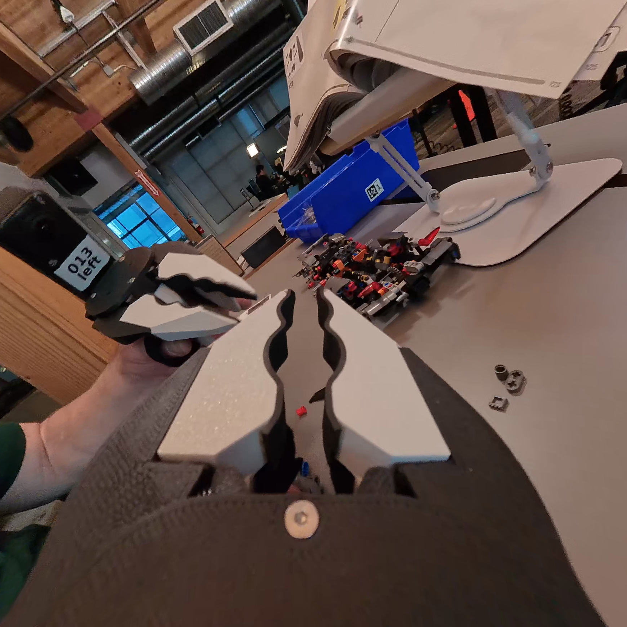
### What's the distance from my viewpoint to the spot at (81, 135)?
4161 millimeters

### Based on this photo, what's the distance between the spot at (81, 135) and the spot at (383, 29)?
5737 millimeters

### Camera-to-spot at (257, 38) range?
4895 millimeters

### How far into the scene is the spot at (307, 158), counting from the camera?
444 millimeters

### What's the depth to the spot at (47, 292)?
668 millimeters

